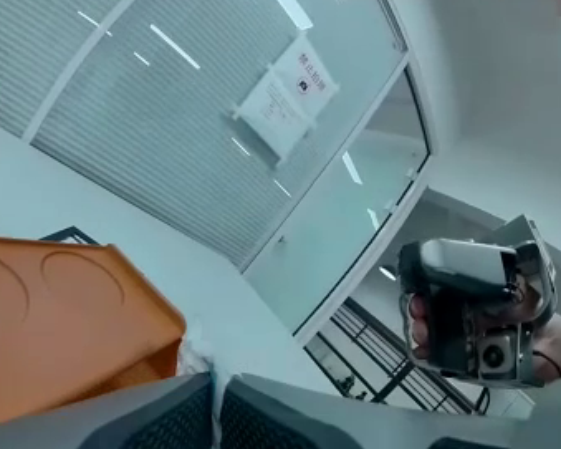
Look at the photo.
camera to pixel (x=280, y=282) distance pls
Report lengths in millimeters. 1660 millimeters
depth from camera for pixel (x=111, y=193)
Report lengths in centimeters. 67.9 centimeters
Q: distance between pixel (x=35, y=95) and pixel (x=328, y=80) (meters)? 1.149 meters
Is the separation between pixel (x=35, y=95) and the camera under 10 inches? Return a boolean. false
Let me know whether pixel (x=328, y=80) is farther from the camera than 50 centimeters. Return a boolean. true
